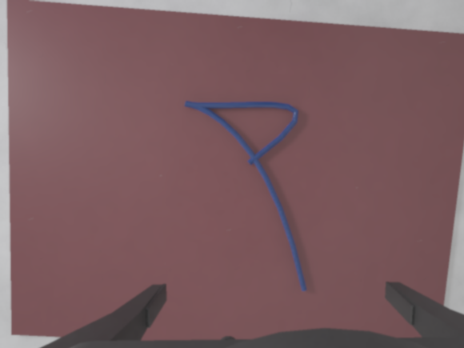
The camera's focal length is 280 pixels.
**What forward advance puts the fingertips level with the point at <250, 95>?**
13.8 cm

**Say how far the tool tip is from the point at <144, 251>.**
17.6 cm

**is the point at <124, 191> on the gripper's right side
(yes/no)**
no

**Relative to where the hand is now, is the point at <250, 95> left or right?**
left

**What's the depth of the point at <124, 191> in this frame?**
25.9 cm

